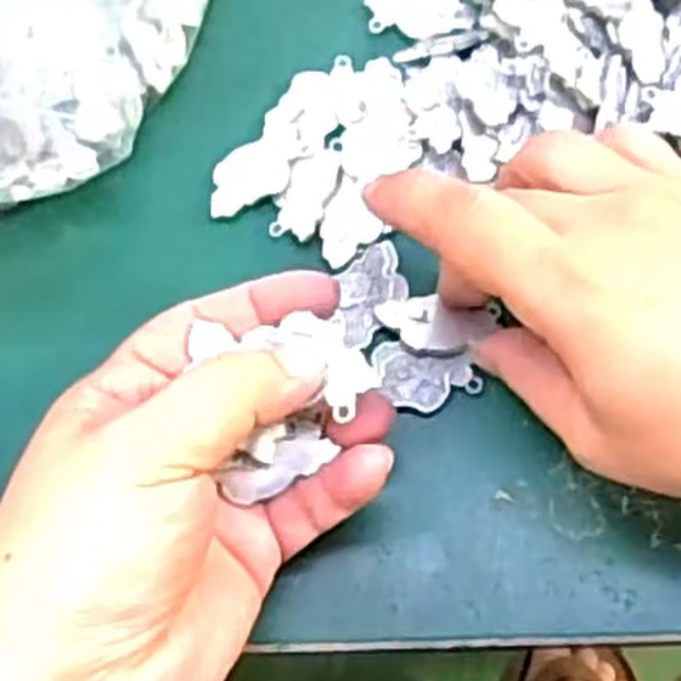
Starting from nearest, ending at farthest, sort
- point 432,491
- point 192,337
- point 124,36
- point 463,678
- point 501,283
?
point 501,283
point 192,337
point 432,491
point 124,36
point 463,678

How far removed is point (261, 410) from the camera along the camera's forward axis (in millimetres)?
244

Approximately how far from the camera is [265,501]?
0.276 metres

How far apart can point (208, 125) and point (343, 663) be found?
70.5 cm

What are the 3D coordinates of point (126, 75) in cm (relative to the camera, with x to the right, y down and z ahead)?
(-6.9, -8.6, 33.9)

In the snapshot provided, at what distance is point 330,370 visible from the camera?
260mm

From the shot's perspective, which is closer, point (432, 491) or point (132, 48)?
point (432, 491)

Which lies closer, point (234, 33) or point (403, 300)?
point (403, 300)

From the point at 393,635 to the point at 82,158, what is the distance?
174mm

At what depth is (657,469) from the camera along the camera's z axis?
24.8 cm

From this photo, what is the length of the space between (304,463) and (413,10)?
17.5 cm

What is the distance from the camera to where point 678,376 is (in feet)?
0.769

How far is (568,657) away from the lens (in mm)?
766

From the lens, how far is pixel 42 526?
226mm

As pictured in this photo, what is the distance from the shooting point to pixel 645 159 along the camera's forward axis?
27.7 centimetres

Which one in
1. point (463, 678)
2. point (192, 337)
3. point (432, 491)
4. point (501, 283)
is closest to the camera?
point (501, 283)

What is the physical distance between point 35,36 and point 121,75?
2.9 centimetres

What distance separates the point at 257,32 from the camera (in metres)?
0.360

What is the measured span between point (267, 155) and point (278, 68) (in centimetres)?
3.5

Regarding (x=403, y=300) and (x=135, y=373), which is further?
(x=403, y=300)

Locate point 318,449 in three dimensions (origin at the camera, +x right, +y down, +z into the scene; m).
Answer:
(-0.006, 0.029, 0.277)

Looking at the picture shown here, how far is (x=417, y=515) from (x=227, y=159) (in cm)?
13.2

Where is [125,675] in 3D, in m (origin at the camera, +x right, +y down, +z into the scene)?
(-0.047, 0.073, 0.226)
